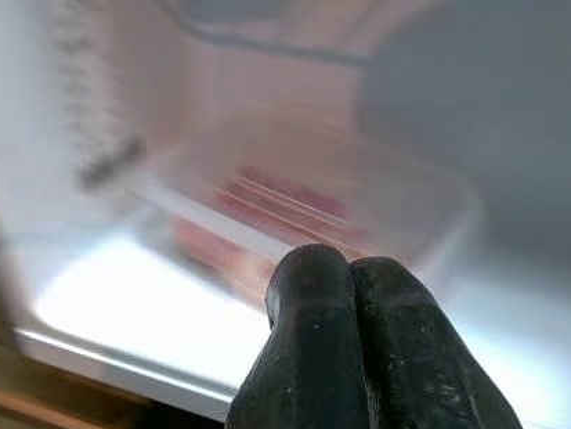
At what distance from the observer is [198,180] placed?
33.7 cm

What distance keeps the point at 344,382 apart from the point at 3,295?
0.898 feet

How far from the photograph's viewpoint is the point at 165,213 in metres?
0.33

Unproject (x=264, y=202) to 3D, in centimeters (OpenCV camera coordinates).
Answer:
(-1.2, -0.7, 32.5)

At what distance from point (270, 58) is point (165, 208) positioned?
0.13 m

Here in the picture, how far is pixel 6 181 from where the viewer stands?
0.28 meters

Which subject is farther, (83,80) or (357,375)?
(83,80)

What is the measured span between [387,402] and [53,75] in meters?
0.27

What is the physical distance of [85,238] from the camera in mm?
331

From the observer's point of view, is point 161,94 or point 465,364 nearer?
point 465,364

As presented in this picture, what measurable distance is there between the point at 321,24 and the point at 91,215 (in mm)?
183

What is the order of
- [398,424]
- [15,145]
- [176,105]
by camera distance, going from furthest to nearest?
[176,105] > [15,145] > [398,424]

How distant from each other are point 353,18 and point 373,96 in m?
0.05

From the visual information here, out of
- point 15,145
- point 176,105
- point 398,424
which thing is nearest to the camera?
point 398,424

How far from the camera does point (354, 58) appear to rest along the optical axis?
357 millimetres

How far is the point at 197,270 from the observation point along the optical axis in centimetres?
32.1

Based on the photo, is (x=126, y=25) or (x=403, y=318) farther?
(x=126, y=25)

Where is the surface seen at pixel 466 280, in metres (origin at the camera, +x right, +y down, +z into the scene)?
(0.106, 0.038, 0.322)

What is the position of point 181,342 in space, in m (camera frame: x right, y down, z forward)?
(-0.053, 0.066, 0.285)

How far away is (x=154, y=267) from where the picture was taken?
326mm

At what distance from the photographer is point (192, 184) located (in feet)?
1.09

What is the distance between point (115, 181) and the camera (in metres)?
0.34

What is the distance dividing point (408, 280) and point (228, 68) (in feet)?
1.06
